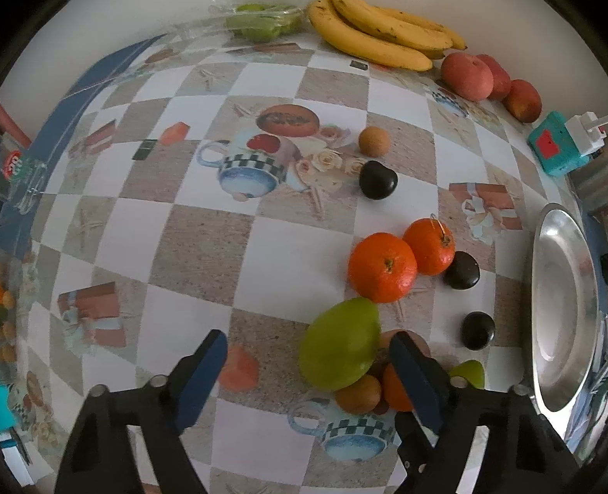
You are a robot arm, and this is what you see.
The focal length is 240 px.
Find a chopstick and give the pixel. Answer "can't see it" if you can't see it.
can't see it
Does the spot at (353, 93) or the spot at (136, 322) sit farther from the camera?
The spot at (353, 93), by depth.
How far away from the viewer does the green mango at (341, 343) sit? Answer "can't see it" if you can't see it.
Close to 4.1 in.
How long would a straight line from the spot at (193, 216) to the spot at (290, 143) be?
Roughly 3.6 in.
